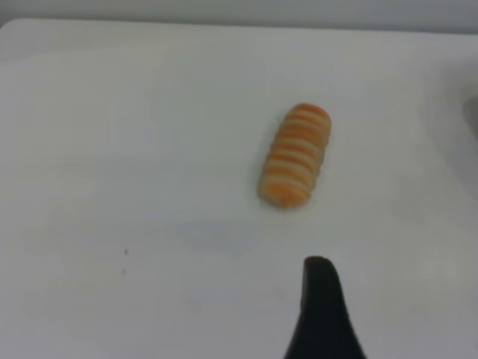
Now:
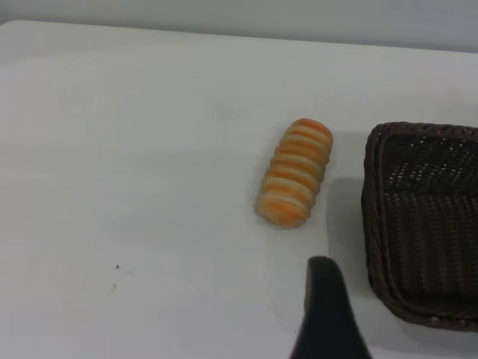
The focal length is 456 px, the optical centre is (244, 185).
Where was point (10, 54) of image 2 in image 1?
[12, 50]
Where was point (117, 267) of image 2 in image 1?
[125, 252]
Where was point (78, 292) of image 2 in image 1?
[88, 277]
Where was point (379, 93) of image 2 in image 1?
[376, 75]
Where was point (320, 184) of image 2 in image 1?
[319, 166]
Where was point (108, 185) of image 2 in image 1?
[113, 173]
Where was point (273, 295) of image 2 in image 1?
[277, 274]
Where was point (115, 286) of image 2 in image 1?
[124, 269]
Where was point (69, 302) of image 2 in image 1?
[79, 286]
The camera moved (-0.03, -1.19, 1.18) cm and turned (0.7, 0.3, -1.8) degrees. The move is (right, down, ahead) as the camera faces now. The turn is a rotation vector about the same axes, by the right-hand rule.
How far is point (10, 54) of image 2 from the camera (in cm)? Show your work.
Match in image 1: (12, 50)
Lens distortion: small
With the camera's turn undone = (12, 50) rotated by (-0.7, -0.3, 1.8) degrees = (14, 48)
Parallax in y = 48 - 54 = -6 px, too small to triangulate
Depth by eye ≈ 61.8 cm
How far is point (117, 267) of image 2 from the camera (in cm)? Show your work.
Match in image 1: (125, 252)
Lens distortion: small
With the camera's turn undone = (125, 252) rotated by (-0.7, -0.3, 1.8) degrees = (120, 254)
Parallax in y = 254 - 267 = -13 px
Pixels from centre = 254 - 185 = 69 px
Depth = (focal length · move down - pixels from centre · move ahead) / parallax = (456 · (-1.19) - 69 · 1.18) / (-13) = (-542.64 - 81.42) / (-13) = -624.06 / (-13) = 48.0 cm
